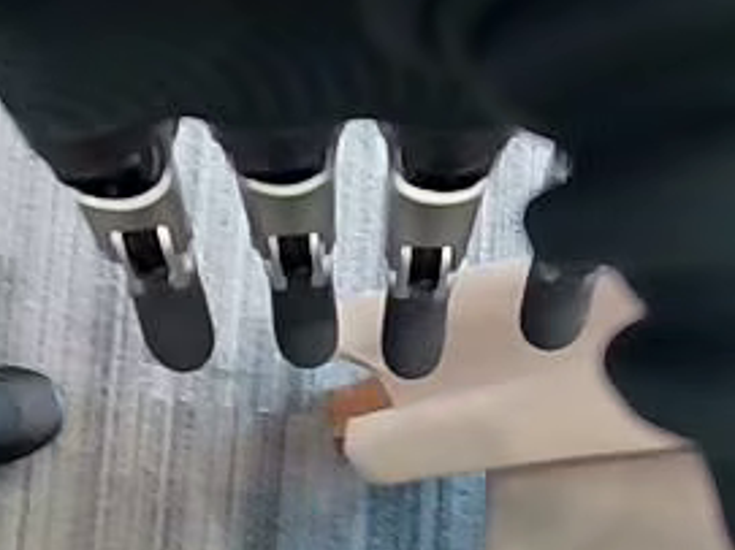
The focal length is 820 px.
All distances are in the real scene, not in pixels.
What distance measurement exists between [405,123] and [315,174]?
4.9cm

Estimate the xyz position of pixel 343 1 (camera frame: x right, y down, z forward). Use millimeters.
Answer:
(-2, -23, 76)

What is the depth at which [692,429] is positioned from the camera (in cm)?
6.7

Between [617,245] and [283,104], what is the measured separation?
0.143 feet

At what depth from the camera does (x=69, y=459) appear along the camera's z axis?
54.8cm

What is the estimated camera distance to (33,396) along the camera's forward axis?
530 millimetres

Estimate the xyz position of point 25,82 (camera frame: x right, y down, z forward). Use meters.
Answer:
(-0.037, -0.020, 0.093)

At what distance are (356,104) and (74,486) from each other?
0.52 metres

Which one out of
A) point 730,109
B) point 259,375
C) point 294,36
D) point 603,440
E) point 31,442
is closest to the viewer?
point 730,109

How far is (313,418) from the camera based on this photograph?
0.61 m

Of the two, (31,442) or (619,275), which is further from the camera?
(31,442)

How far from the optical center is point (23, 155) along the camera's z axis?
0.57m

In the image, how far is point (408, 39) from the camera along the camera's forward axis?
0.253 ft

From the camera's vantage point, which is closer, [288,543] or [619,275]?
[619,275]

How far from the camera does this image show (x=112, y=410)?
1.851 ft

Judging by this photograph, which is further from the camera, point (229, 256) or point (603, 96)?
point (229, 256)

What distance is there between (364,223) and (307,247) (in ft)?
1.62

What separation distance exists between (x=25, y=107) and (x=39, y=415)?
0.48 metres

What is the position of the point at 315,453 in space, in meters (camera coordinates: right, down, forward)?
(-0.039, 0.136, 0.611)

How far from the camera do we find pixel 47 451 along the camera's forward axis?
54.4cm

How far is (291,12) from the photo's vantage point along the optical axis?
0.08m

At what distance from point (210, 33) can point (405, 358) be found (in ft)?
0.42

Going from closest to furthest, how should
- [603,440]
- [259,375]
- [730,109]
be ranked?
[730,109]
[603,440]
[259,375]
